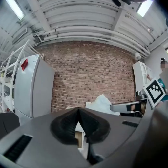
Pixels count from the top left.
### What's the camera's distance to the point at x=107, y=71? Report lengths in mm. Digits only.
1098

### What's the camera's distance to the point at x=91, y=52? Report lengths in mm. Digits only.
1142

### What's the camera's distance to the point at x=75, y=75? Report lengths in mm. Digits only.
1032

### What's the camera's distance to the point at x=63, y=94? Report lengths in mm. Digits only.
959

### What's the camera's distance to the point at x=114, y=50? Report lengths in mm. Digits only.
1229

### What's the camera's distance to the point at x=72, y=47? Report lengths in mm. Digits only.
1126

